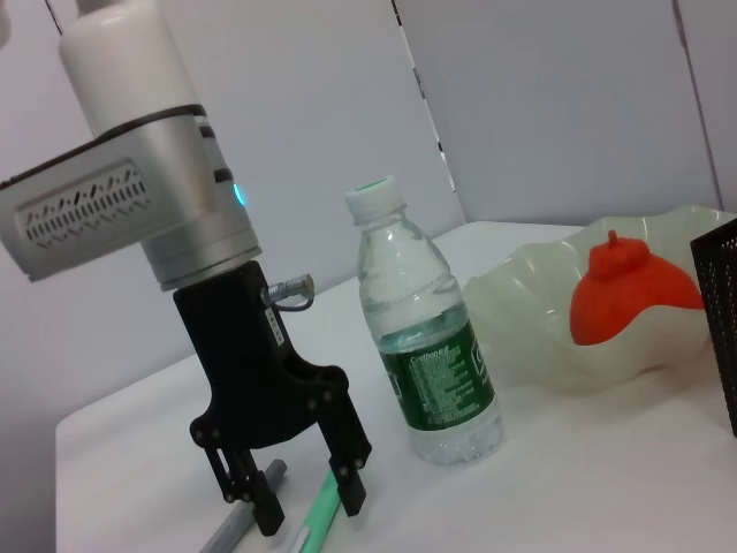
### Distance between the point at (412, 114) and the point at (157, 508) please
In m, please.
0.620 metres.

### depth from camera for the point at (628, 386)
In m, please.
0.444 metres.

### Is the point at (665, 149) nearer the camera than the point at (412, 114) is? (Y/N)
Y.

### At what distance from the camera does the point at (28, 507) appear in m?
0.807 metres.

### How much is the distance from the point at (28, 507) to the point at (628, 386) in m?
0.694 metres.

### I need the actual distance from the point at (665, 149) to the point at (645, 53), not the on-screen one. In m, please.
0.091 metres.

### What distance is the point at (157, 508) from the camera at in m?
0.512 metres.

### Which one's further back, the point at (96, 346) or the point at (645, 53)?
The point at (96, 346).

